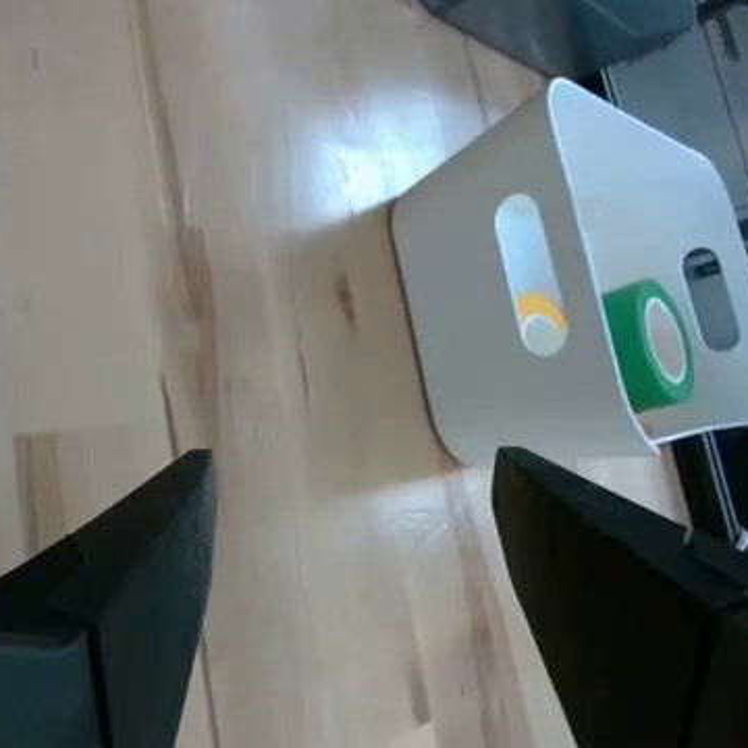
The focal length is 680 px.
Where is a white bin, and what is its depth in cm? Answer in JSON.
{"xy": [609, 194], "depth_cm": 35.8}
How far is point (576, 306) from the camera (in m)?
0.222
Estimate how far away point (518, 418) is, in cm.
24.4
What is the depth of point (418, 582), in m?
0.250
